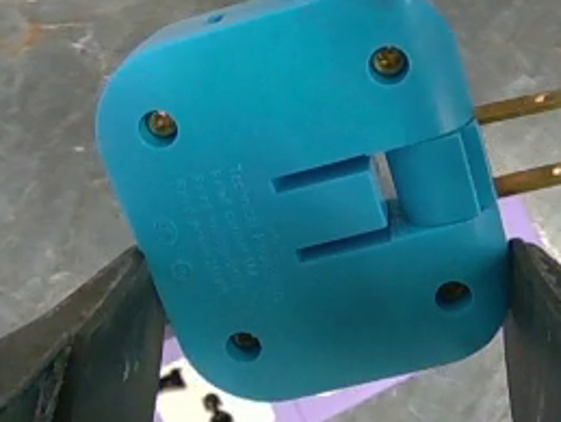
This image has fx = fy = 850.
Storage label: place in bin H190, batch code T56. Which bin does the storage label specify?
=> The storage label specifies bin H190.
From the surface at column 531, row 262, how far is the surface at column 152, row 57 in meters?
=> I'd say 0.066 metres.
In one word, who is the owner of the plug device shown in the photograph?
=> Indeterminable
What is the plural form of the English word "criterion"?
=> Criteria
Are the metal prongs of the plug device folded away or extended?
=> The metal prongs are extended outward from the device.
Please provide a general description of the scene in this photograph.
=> A blue plastic plug device with rounded corners, recessed screws and two metal prongs is held between dark gripper fingers. Behind it are a mottled grey surface and a partly visible purple and white item with some dark shapes on it.
